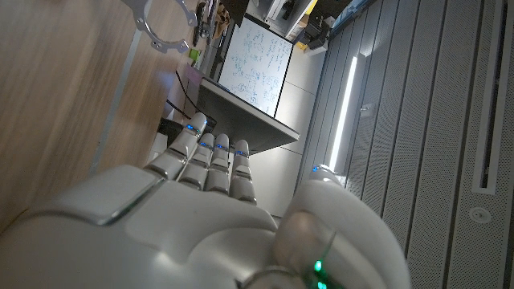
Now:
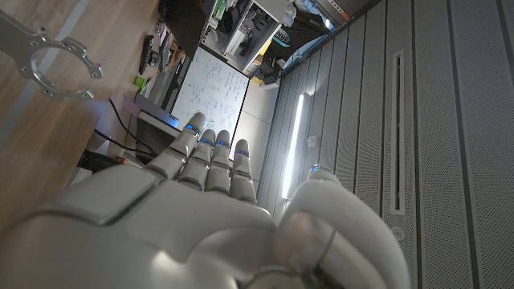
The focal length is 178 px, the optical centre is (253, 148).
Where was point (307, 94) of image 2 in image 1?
[362, 55]
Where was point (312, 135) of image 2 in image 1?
[366, 103]
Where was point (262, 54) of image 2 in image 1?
[308, 14]
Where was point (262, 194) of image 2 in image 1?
[305, 168]
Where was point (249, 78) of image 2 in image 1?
[293, 44]
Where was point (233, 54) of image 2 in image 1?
[275, 19]
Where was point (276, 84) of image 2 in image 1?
[324, 48]
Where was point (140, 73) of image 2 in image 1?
[194, 45]
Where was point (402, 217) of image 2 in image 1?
[490, 196]
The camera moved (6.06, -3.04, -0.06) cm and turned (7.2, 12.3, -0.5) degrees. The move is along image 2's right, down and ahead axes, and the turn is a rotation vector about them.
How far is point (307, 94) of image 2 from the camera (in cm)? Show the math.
In image 1: (362, 55)
Lens distortion: small, but non-square pixels can throw off triangulation
Depth ≈ 229.7 cm
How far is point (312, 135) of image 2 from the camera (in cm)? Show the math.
In image 1: (366, 103)
Lens distortion: small
Corrected for the turn = (366, 103) rotated by (-7.2, -12.3, 0.5) degrees = (317, 130)
Parallax in x = 317 − 312 = 5 px, too small to triangulate
Depth ≈ 204.6 cm
